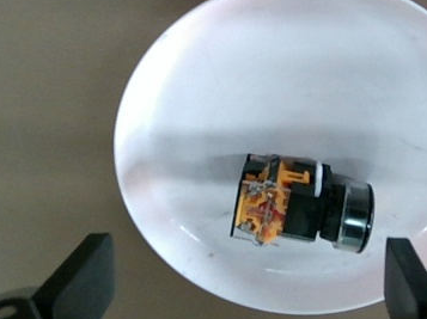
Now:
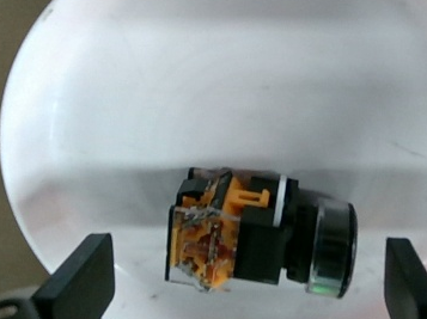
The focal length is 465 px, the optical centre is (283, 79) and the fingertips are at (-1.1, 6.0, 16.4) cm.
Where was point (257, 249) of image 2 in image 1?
[301, 214]
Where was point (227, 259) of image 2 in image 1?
[278, 221]
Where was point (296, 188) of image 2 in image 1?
[329, 171]
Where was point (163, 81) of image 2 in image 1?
[233, 88]
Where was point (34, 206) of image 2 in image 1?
[131, 178]
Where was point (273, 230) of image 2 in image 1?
[314, 199]
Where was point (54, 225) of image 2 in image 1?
[143, 193]
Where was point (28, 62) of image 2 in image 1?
[142, 73]
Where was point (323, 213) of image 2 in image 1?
[349, 190]
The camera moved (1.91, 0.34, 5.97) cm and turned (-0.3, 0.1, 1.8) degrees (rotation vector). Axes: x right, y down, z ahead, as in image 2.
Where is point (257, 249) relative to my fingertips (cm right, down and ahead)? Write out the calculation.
Match in image 1: (301, 214)
Lens distortion: small
With the camera's turn undone = (301, 214) rotated by (0.3, -0.1, -1.8) degrees = (304, 211)
Parallax in x = 304 - 257 = 47 px
Pixels from centre = 304 - 283 = 21 px
Depth = (focal length × move right - pixels from centre × move ahead) / parallax = (465 × 1.91 - 21 × 5.97) / 47 = (888.15 - 125.37) / 47 = 762.78 / 47 = 16.2 cm
Right of the camera = (x - centre x) × depth / focal length = (257 - 283) × 16.2 / 465 = -0.9 cm
Down from the camera = (y - centre y) × depth / focal length = (249 - 79) × 16.2 / 465 = 5.9 cm
Offset = (right, down, depth) - fingertips = (-0.9, 5.9, 16.2) - (-1.1, 6.0, 16.4) = (0.2, -0.1, -0.2) cm
If I closed now, would that point be between the fingertips? yes
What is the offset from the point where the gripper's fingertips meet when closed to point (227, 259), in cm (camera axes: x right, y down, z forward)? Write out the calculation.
Match in image 1: (278, 221)
Lens distortion: small
With the camera's turn undone = (278, 221) rotated by (0.3, -0.1, -1.8) degrees = (282, 218)
Parallax in x = 282 - 227 = 55 px
Pixels from centre = 282 - 283 = -1 px
Depth = (focal length × move right - pixels from centre × move ahead) / parallax = (465 × 1.91 - (-1) × 5.97) / 55 = (888.15 - (-5.97)) / 55 = 894.12 / 55 = 16.3 cm
Right of the camera = (x - centre x) × depth / focal length = (227 - 283) × 16.3 / 465 = -2.0 cm
Down from the camera = (y - centre y) × depth / focal length = (259 - 79) × 16.3 / 465 = 6.3 cm
Offset = (right, down, depth) - fingertips = (-2.0, 6.3, 16.3) - (-1.1, 6.0, 16.4) = (-0.9, 0.3, -0.1) cm
If I closed now, would that point be between the fingertips? yes
